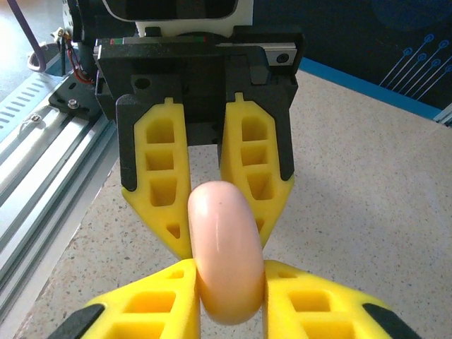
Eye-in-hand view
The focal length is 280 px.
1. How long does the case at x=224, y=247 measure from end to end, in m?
0.044 m
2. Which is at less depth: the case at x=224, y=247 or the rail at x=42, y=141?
the case
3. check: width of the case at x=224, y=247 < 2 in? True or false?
true
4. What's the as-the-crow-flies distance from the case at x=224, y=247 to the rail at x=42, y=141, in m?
0.366 m
